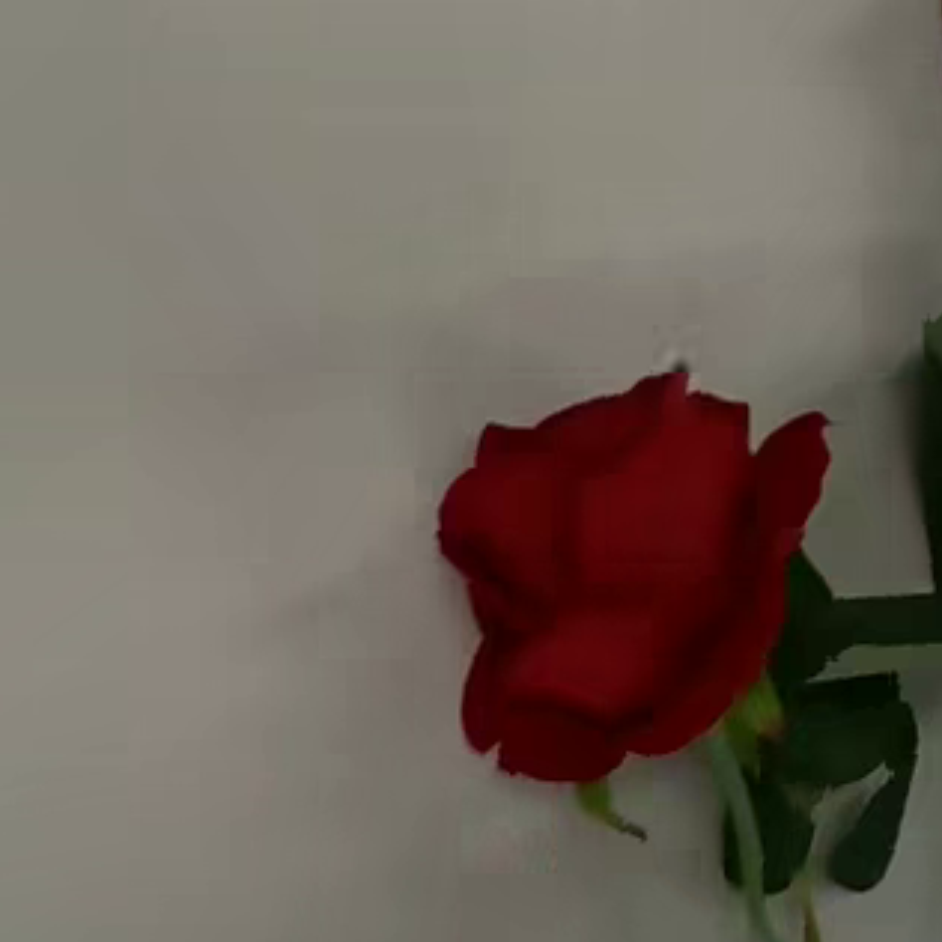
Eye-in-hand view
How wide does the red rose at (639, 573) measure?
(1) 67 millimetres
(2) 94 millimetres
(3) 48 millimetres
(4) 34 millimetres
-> 1
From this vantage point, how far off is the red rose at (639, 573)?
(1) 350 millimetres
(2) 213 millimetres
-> 2
